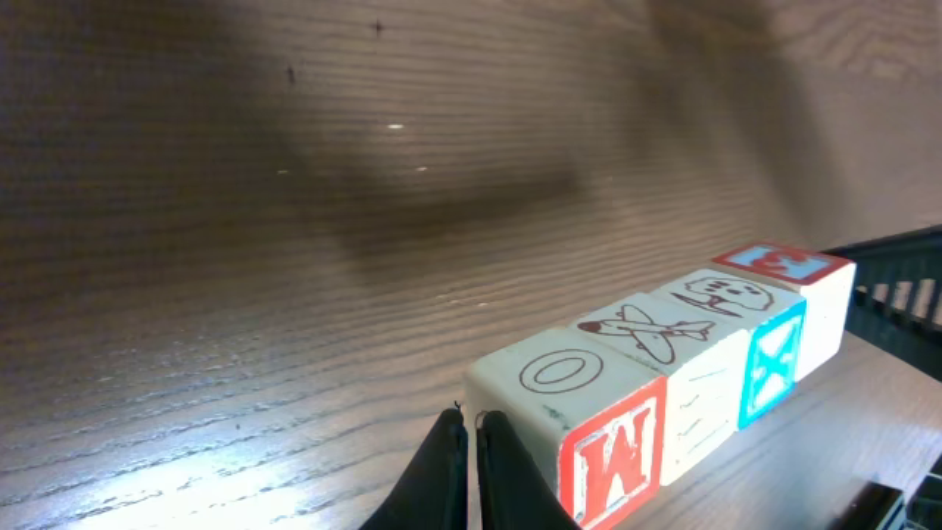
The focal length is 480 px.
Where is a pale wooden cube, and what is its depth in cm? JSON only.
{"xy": [679, 340], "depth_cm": 10.9}
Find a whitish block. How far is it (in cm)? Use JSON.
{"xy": [580, 398], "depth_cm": 9.2}
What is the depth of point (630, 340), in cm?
11.1
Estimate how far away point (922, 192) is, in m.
0.565
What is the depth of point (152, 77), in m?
0.132
